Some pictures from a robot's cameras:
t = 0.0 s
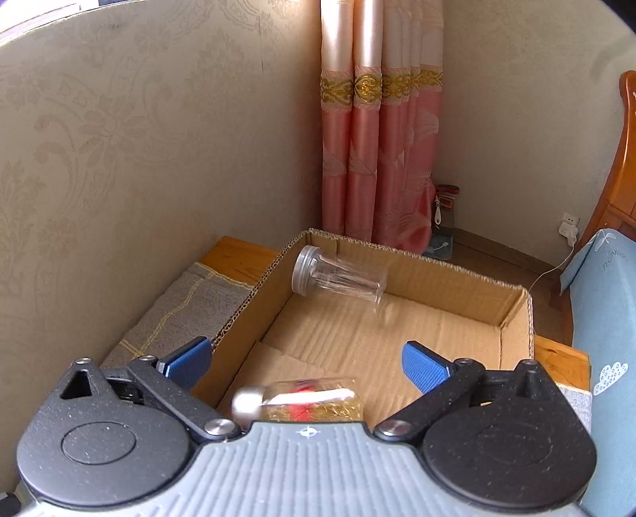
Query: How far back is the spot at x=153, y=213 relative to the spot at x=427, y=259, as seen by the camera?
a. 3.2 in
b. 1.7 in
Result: b
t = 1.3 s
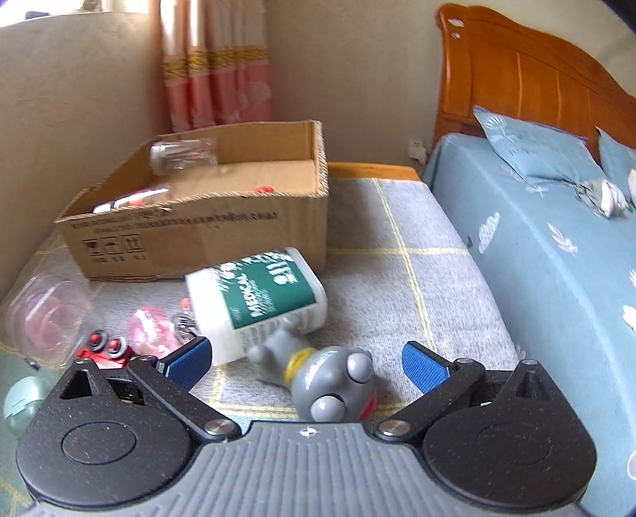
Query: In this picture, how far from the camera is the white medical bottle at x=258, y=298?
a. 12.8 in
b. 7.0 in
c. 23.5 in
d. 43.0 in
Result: b
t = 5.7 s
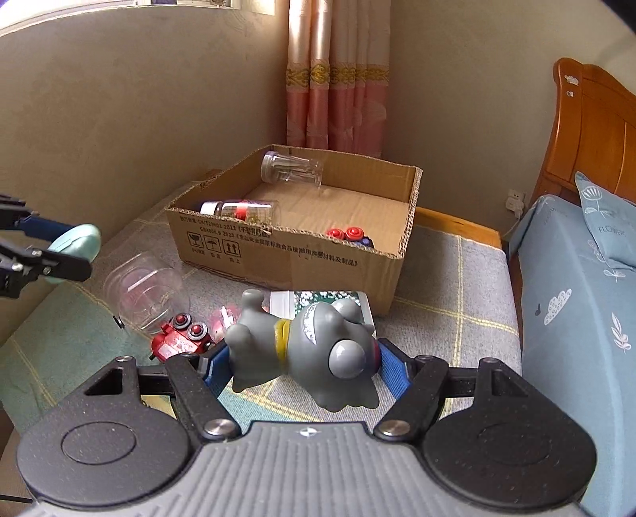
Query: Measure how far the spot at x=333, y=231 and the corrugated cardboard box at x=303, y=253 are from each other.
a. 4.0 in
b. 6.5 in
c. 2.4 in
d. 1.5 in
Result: c
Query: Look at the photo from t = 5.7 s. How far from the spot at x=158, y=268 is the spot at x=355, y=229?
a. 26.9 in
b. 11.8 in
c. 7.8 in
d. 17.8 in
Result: c
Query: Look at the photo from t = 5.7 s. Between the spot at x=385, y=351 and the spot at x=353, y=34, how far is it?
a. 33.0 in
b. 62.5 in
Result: a
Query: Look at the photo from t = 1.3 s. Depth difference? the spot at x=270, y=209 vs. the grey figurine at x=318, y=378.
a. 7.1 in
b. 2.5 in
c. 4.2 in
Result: b
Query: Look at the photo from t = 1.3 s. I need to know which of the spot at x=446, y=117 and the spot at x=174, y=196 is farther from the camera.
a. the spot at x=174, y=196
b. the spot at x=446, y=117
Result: b
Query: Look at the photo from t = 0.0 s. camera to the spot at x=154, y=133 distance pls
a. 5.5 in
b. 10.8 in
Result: b
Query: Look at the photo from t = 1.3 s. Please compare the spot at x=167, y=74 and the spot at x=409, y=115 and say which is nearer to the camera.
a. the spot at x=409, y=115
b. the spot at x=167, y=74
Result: b
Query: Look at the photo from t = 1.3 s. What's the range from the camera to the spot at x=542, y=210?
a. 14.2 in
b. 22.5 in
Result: b
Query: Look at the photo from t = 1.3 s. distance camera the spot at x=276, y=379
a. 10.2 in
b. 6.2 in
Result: b
